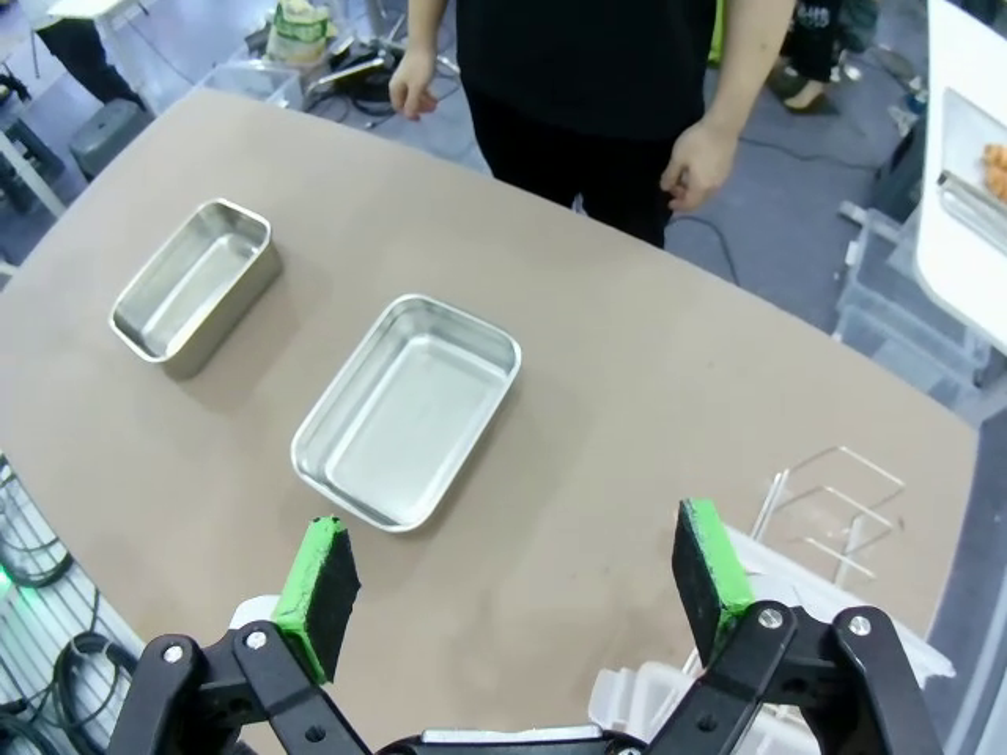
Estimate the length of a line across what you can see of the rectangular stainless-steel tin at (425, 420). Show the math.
Physical size ~ 13.0 cm
Edges: (341, 368), (471, 449)
Size in pixels = sqrt((471 - 341)**2 + (449 - 368)**2) = 153 px
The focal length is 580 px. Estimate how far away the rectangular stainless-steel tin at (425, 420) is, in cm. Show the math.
Depth = focal length * physical size / size in pixels = 580 * 13.0 / 153 = 49.3 cm
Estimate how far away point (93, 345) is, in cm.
55.4
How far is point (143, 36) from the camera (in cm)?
227.9
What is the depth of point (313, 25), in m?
1.745
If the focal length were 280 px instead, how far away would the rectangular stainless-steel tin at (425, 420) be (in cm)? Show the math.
Depth = focal length * physical size / size in pixels = 280 * 13.0 / 153 = 23.8 cm
